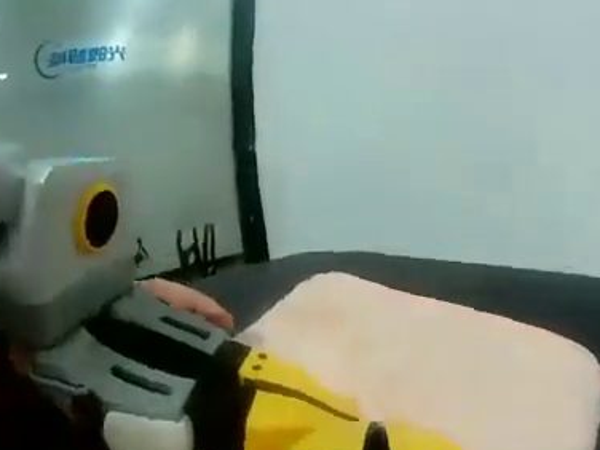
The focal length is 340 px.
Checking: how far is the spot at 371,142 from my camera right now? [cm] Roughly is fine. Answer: 55cm
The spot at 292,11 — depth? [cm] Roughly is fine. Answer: 67cm
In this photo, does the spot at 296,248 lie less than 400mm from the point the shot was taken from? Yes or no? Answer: no
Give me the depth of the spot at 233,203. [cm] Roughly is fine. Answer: 86cm
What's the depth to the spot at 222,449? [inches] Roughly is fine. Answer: 4in
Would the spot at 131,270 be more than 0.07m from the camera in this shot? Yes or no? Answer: yes
